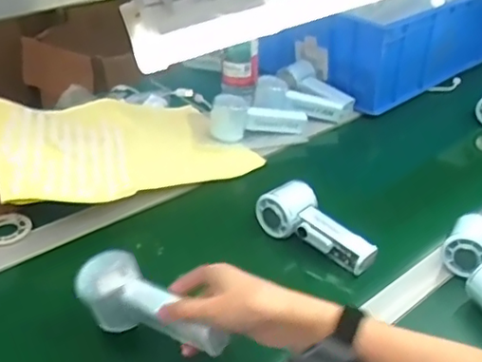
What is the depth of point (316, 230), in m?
0.691
